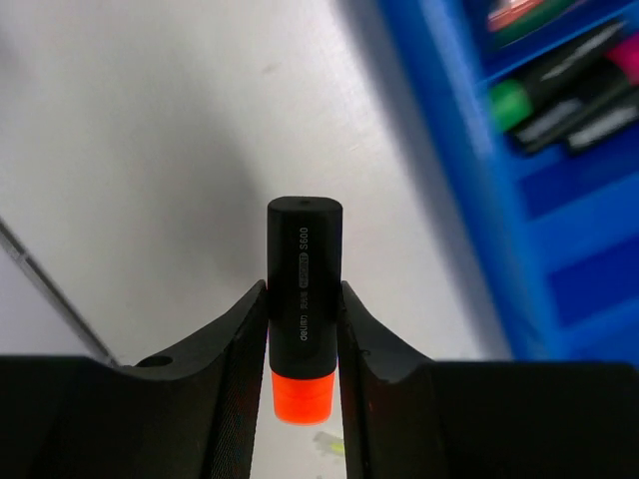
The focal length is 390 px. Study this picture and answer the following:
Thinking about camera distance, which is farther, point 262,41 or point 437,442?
point 262,41

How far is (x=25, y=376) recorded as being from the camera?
0.106 feet

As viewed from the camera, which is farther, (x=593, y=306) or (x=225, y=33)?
(x=593, y=306)

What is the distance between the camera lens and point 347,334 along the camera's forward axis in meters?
0.10

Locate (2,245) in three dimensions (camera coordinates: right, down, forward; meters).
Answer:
(-0.214, 0.000, 0.260)

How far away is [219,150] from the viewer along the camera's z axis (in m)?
0.25

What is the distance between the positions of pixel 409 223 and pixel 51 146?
0.786 feet

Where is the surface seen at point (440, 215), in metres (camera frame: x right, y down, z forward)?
(0.086, -0.022, 0.278)

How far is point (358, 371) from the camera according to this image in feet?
0.22

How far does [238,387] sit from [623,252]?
307 mm

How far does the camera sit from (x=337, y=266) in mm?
127

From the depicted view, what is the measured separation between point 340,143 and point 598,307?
7.70 inches

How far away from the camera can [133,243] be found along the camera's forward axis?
269mm

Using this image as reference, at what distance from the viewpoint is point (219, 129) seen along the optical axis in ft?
0.81

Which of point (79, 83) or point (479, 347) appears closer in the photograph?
point (79, 83)

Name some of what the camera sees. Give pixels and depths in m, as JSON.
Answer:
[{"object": "green-capped highlighter", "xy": [511, 100], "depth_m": 0.233}, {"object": "tray", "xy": [559, 259], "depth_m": 0.291}]

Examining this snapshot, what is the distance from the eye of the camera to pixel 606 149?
0.25 meters

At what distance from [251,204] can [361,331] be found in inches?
7.33
